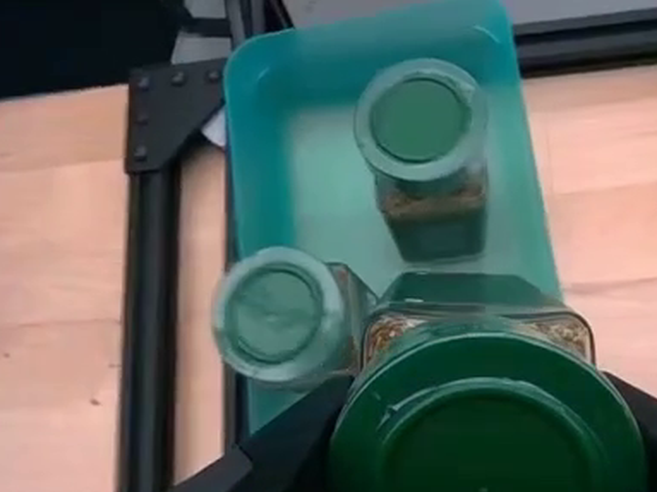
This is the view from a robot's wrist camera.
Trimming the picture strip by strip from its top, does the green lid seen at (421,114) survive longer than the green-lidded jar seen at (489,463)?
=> no
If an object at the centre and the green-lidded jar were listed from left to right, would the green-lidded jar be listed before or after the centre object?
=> after
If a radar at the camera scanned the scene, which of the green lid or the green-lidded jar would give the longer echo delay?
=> the green lid
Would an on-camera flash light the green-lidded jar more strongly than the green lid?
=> yes
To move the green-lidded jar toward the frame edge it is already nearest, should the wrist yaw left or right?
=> left
